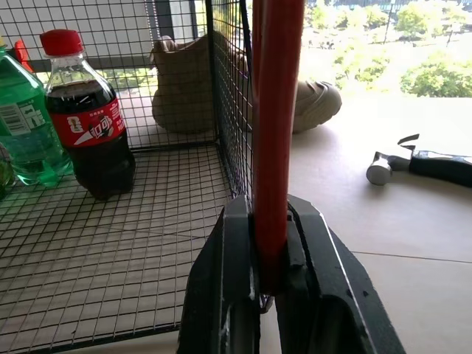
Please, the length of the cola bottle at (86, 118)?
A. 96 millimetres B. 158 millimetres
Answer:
B
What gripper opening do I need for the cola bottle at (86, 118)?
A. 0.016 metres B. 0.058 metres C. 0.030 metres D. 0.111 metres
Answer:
B
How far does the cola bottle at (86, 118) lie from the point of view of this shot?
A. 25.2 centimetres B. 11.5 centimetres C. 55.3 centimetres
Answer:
A
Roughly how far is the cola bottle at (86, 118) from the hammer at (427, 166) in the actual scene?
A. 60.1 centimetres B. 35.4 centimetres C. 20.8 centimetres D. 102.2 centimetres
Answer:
B
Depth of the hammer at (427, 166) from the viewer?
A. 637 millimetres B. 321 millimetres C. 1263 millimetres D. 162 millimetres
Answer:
B
